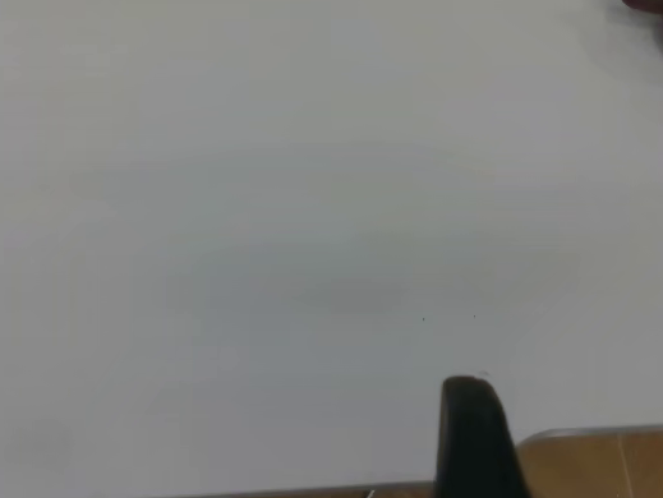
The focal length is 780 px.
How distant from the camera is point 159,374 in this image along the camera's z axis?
0.468 meters

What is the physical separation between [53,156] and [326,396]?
247 millimetres

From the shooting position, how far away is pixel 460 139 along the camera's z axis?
1.744ft

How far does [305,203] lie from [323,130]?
0.058 metres

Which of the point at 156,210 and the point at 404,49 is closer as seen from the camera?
the point at 156,210

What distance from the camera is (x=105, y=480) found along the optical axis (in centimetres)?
44.4

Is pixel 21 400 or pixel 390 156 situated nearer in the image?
pixel 21 400

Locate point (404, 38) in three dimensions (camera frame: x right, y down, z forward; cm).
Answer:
(5.3, -15.2, 56.8)

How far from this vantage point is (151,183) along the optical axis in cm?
52.2

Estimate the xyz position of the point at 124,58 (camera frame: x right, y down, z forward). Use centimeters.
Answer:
(-14.8, -13.7, 56.4)

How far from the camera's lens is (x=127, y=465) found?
447mm

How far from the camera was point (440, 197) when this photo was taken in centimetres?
51.4

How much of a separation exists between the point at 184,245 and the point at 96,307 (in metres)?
0.066

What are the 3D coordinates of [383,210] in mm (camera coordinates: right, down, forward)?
(34, -26, 510)

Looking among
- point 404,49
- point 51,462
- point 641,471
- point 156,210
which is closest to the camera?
point 51,462

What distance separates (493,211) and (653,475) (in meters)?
1.014

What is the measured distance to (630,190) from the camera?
51.3 cm

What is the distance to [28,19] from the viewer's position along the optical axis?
0.580m

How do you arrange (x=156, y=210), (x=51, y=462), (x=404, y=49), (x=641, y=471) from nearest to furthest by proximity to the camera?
(x=51, y=462), (x=156, y=210), (x=404, y=49), (x=641, y=471)

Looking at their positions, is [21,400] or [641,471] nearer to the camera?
[21,400]

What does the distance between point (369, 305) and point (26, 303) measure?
0.212m

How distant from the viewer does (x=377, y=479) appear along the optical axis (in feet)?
1.443

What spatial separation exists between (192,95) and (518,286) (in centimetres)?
25.9
